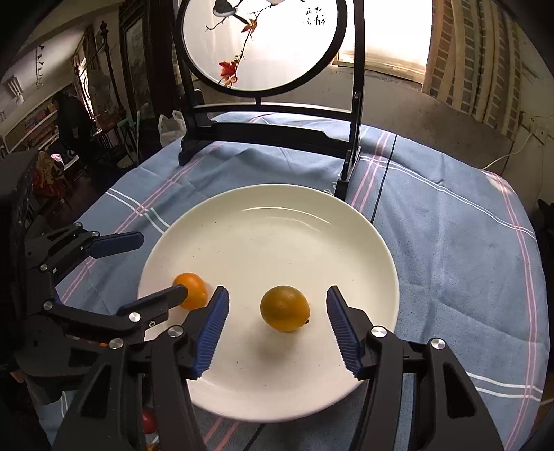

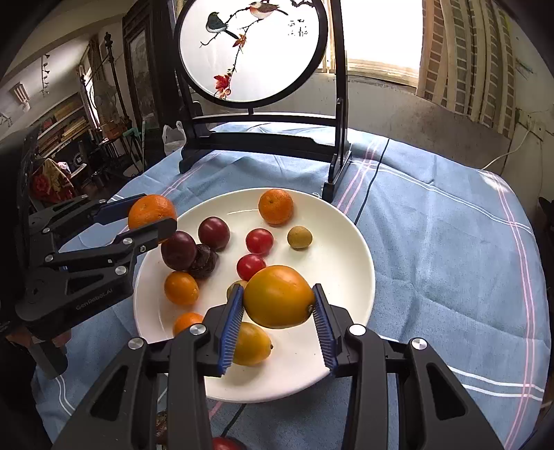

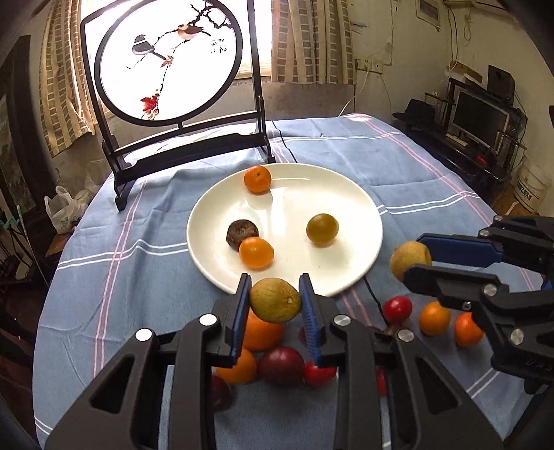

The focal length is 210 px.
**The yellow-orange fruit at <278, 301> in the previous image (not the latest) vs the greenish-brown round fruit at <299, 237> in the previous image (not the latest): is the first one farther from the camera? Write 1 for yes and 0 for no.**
0

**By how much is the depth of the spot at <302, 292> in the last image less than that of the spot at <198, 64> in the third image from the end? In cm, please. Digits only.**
17.0

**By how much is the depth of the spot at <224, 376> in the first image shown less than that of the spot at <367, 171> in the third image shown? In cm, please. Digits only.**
25.4

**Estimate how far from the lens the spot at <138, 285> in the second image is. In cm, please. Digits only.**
19.7

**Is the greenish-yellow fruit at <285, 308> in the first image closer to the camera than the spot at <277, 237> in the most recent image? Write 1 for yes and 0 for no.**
1

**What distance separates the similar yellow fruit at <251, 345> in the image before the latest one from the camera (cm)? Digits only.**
14.6

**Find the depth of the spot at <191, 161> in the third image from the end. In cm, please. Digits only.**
41.6

